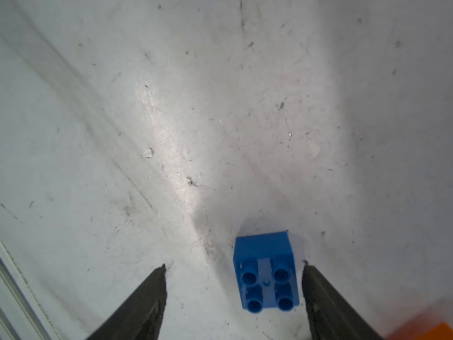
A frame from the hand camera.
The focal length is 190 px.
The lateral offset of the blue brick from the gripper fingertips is 1.4cm right.
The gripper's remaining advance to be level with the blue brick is 0.6cm.
